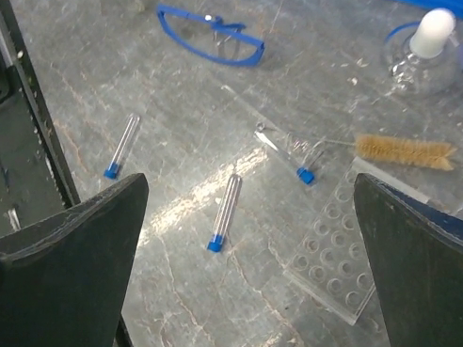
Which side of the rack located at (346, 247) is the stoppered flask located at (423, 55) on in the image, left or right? Right.
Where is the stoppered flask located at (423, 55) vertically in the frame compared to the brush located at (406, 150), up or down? Up.
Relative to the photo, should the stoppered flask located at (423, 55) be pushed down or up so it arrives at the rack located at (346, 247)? Down.
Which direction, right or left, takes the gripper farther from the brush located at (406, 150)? Left.
